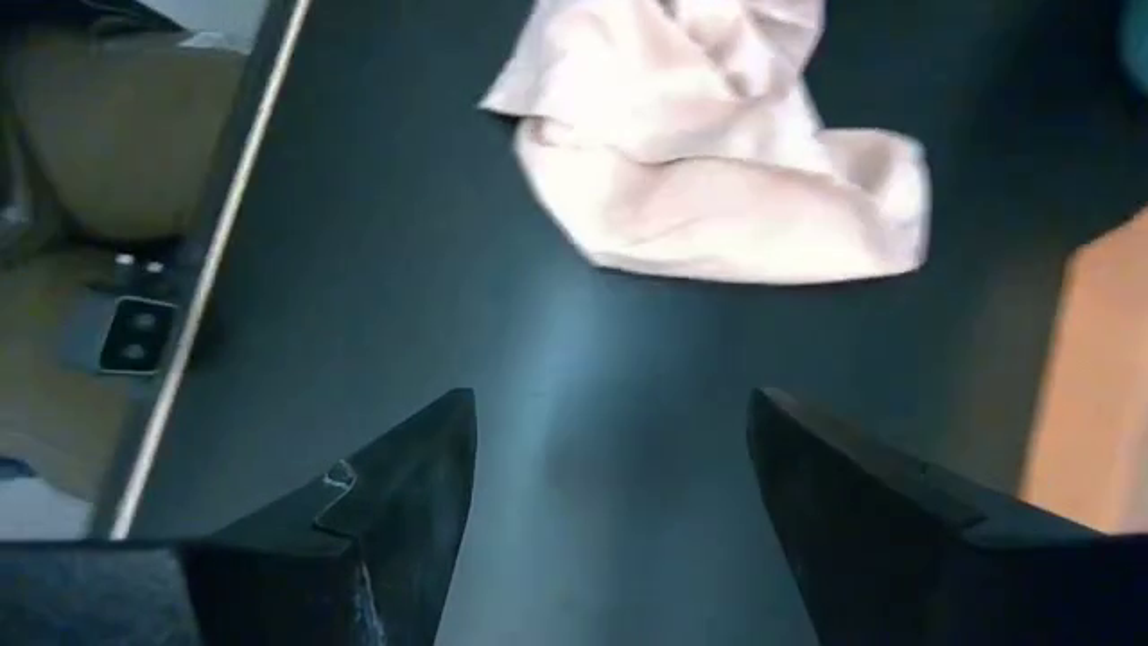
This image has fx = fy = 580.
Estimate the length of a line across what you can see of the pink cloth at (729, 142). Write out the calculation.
True size: about 21.8 cm
Edge pixels: (513, 142), (917, 142)
Size in pixels = 917 - 513 = 404 px
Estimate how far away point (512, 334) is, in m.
0.337
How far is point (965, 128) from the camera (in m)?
0.321
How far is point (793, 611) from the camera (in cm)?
30.3
